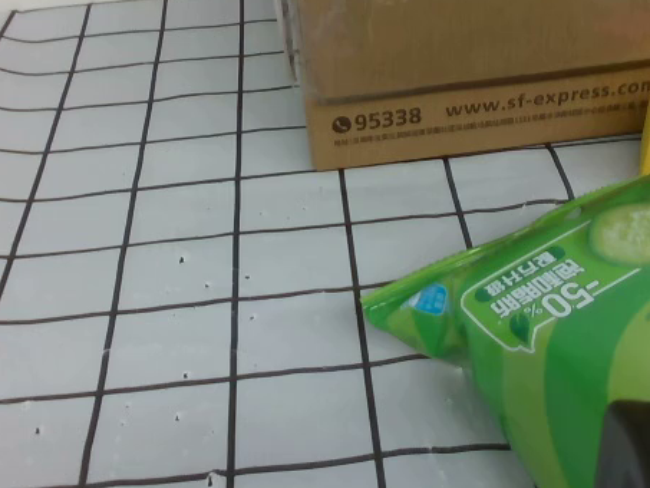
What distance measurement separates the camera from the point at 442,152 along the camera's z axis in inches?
15.69

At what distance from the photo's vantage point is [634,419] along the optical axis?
0.340ft

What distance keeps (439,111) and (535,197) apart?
5.6cm

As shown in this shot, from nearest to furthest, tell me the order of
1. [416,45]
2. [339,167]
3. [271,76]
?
[416,45] < [339,167] < [271,76]

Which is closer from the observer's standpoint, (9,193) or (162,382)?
(162,382)

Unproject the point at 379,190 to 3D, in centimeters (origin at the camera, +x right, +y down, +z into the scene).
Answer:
(2.4, -2.4, 38.8)

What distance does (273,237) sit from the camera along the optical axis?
1.213ft

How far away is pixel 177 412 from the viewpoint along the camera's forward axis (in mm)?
303

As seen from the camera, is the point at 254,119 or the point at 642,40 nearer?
the point at 642,40

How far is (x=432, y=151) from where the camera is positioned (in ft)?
1.303

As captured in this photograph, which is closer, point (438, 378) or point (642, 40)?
point (438, 378)

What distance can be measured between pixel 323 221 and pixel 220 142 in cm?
8.4

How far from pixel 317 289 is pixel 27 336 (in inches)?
4.48

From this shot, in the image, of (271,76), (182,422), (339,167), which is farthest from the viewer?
(271,76)

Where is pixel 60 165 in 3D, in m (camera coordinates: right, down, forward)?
(-0.129, -0.038, 0.425)

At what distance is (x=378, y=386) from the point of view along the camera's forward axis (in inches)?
11.95

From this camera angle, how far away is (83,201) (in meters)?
0.401

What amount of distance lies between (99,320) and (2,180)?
119 mm

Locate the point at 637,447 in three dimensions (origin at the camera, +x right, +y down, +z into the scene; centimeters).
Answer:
(3.5, 2.3, 9.7)

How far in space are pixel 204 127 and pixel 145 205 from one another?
0.215 feet

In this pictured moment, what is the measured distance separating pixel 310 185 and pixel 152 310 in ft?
0.317

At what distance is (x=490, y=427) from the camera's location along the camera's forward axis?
287mm

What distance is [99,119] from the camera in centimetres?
45.4
